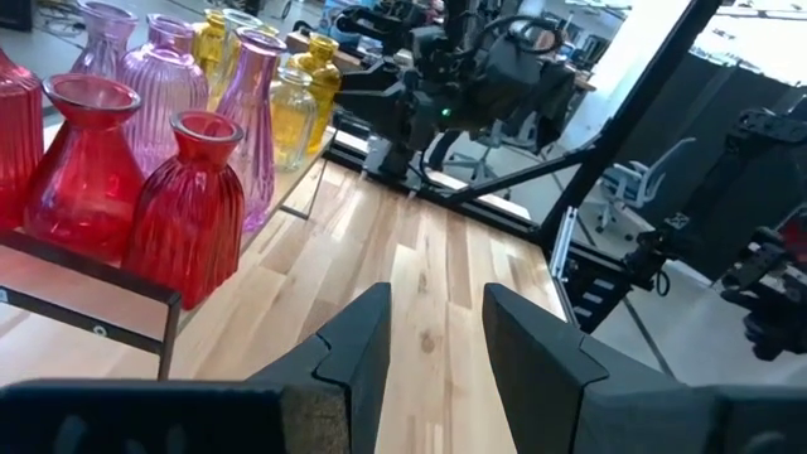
<question>left or right to line up w/ the pink vase near 245,100?</question>
<answer>left</answer>
<question>Is the red vase near 183,246 less than 500 millimeters from the gripper's fingertips? (yes/no)</question>
<answer>Yes</answer>
<question>Are the gripper fingertips closer than 200 millimeters to the yellow vase near 312,62? (yes/no)</question>
<answer>No</answer>
<question>what's the forward distance to the pink vase near 245,100 from the fingertips along the approach axis
Answer in mm. Leave out the unit.</question>
<answer>202</answer>
